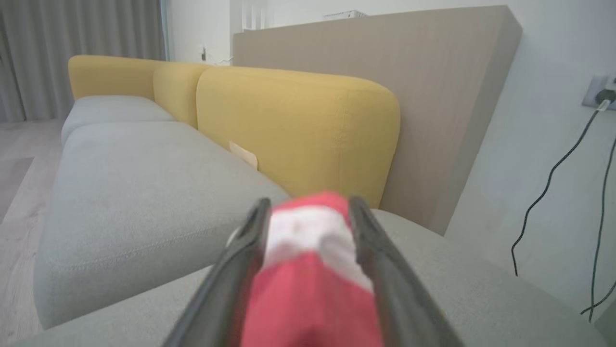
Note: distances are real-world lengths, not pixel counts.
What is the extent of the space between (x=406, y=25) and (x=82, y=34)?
339.5cm

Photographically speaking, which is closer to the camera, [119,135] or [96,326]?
[96,326]

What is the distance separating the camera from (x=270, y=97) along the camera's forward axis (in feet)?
2.60

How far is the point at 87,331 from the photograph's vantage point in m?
0.26

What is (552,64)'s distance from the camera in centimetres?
64.0

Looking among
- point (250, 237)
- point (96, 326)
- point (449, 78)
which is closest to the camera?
point (250, 237)

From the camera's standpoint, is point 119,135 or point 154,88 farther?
point 154,88

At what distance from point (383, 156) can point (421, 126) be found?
150mm

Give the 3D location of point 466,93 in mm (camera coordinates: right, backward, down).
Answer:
(429, -628, -246)

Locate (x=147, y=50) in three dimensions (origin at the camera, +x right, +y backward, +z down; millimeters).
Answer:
(-1983, -2805, -1646)

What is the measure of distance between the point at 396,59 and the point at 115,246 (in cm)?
88.8

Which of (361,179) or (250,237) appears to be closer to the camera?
(250,237)

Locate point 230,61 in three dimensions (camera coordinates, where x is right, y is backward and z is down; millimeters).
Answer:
(-541, -1610, -849)

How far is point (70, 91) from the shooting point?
8.096ft

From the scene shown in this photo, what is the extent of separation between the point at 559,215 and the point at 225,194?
1.00 metres

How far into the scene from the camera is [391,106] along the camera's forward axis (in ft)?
2.27

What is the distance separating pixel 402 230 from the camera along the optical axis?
53.3 cm

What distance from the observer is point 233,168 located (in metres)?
0.79

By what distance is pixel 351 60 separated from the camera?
0.88m

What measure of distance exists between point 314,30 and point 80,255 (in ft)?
3.53

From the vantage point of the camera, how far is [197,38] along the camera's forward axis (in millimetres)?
1997

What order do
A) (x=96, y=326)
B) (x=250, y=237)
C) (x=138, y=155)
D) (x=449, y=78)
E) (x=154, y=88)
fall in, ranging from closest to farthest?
(x=250, y=237) < (x=96, y=326) < (x=449, y=78) < (x=138, y=155) < (x=154, y=88)

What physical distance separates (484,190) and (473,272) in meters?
0.55
